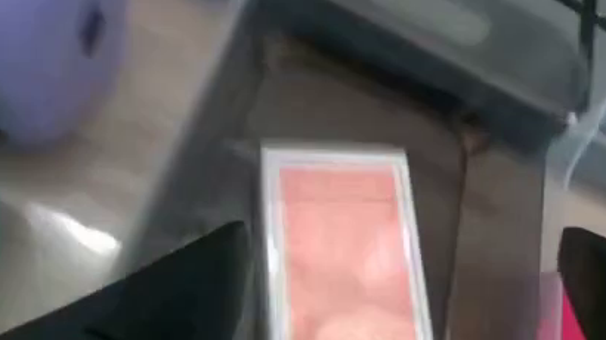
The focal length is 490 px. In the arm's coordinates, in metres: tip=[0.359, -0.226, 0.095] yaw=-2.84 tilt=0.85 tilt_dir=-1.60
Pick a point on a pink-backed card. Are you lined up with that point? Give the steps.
Pink-backed card: at (339, 262)
Spot straight below the gripper: (312, 299)
Offset right in the picture ≈ 0.011 m
Offset up in the picture ≈ 0.015 m
Picture right, in the arm's axes = (cos(yaw), sin(yaw)) = (cos(-2.84), sin(-2.84)) = (-0.955, -0.297)
Picture up, in the arm's axes = (-sin(yaw), cos(yaw)) = (0.297, -0.955)
Move = offset right × picture right + offset up × picture up = 0.011 × (-0.955, -0.297) + 0.015 × (0.297, -0.955) = (-0.006, -0.018) m
Target = tip + move = (0.359, -0.226) + (-0.006, -0.018) = (0.353, -0.244) m
Distance to move = √((-0.006)² + (-0.018)²) = 0.019 m
Lined up (within 0.02 m)? 0.019 < 0.02, so yes
